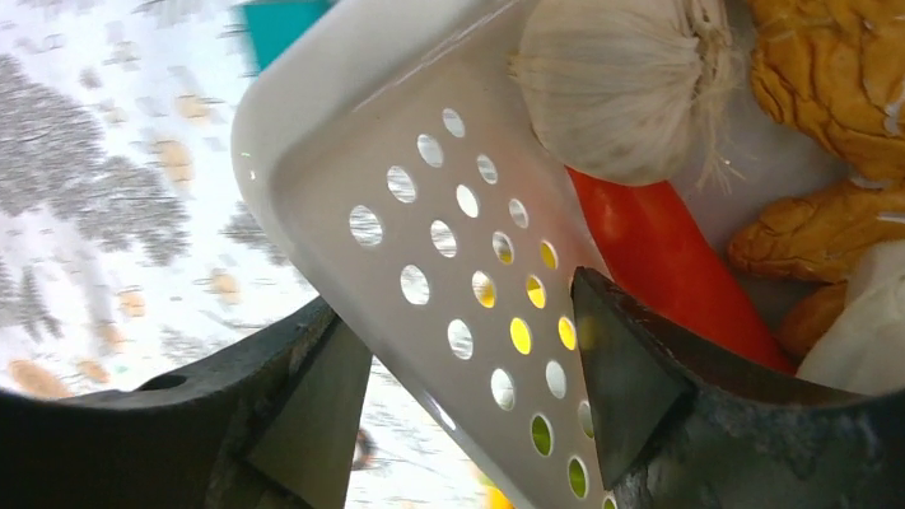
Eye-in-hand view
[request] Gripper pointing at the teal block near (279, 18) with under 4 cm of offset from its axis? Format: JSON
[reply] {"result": false}
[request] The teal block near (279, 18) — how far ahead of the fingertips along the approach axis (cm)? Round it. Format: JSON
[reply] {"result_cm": 5}
